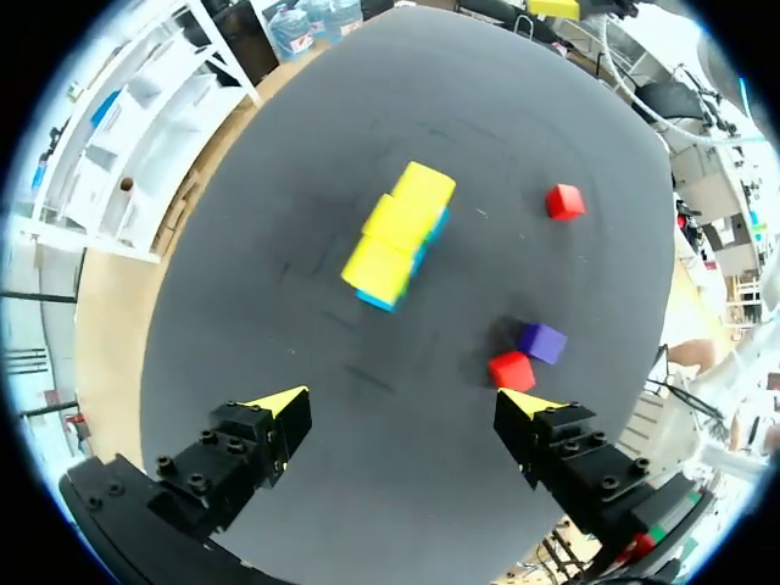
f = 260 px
the yellow cube at pixel <378, 268> physical width = 36 millimeters
nearest to cam (the purple cube at pixel <540, 340>|the yellow cube at pixel <378, 268>) = the yellow cube
the red cube at pixel <510, 368> z distance from camera = 204 millimeters
